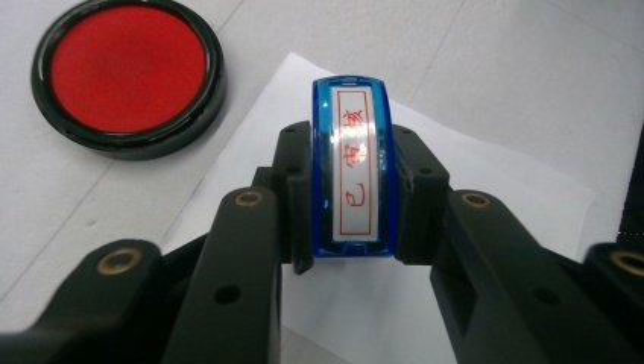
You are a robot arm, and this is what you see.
pixel (599,129)/pixel (73,128) farther from lens	pixel (599,129)
pixel (280,26) to pixel (579,249) straight line	16 cm
farther item, pixel (252,26) vs pixel (52,70)	pixel (252,26)
distance from camera to pixel (280,26)	15 cm
distance from camera to pixel (579,249)	14 cm
pixel (599,129) to pixel (132,185) dist	21 cm
